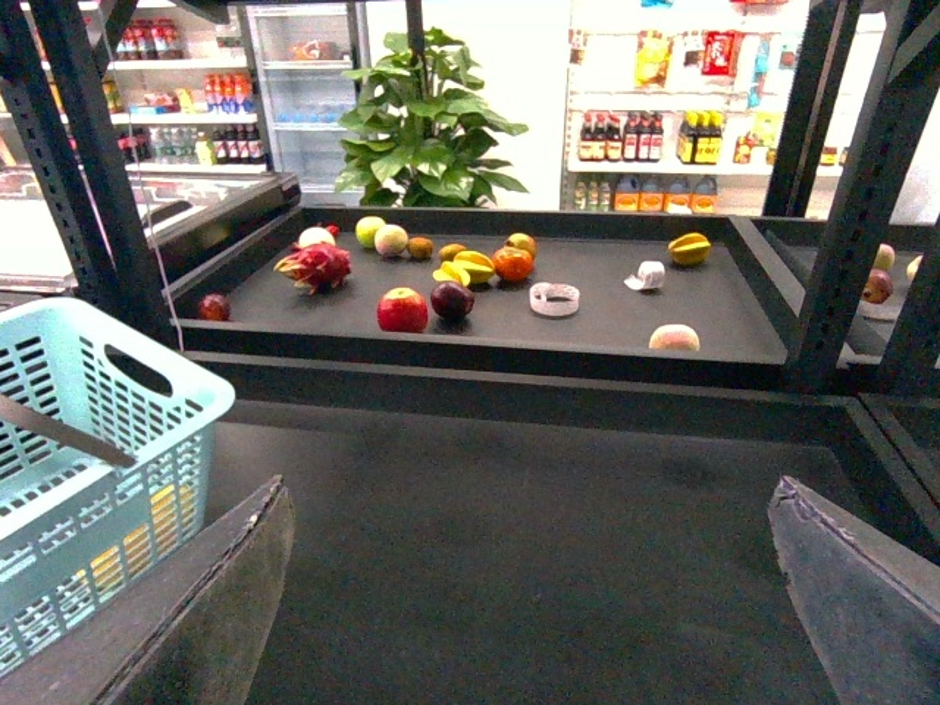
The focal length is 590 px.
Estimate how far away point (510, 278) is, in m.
1.28
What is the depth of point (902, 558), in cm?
7.6
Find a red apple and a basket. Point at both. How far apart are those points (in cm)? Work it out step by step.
Red apple: at (403, 307), depth: about 106.3 cm
Basket: at (85, 522), depth: about 43.4 cm
Offset across the image: about 27.2 cm
Depth offset = 106.3 - 43.4 = 62.9 cm
Distance = sqrt(offset across the image^2 + depth offset^2) = sqrt(27.2^2 + 62.9^2) = 68.5 cm
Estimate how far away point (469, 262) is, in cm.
126.4
